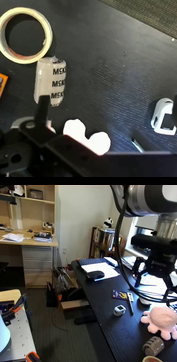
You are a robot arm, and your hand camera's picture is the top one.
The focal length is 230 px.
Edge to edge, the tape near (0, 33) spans 9.4 centimetres.
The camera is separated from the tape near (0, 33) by 37.9 centimetres.
